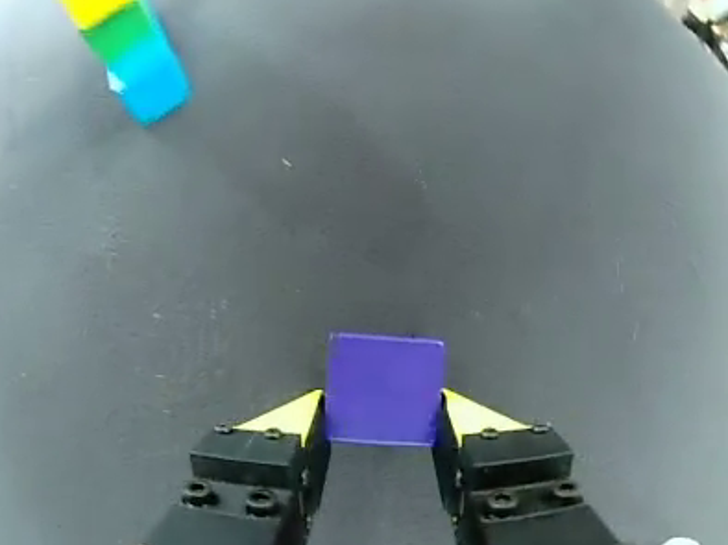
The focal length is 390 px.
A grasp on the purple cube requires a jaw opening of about 3.0 cm.
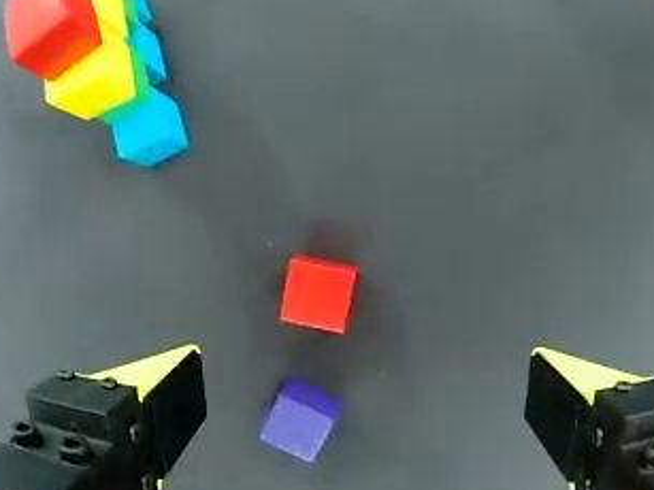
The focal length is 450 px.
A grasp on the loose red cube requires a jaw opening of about 3.3 cm.
